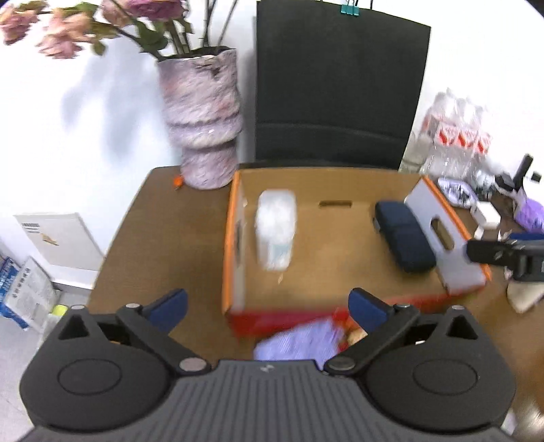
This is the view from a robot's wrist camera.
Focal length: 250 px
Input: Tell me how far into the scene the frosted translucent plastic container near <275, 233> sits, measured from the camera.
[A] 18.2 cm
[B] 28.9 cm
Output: B
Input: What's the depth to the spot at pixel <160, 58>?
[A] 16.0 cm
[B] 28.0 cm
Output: B
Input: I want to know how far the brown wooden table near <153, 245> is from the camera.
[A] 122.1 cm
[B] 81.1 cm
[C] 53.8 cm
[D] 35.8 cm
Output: D
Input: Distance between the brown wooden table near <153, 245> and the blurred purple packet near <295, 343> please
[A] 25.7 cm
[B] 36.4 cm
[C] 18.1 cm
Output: A
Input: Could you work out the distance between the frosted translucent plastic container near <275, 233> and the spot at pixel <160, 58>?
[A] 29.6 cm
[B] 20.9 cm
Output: A
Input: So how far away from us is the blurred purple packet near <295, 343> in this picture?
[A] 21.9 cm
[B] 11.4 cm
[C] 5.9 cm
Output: A
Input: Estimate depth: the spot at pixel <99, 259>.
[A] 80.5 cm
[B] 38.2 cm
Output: A
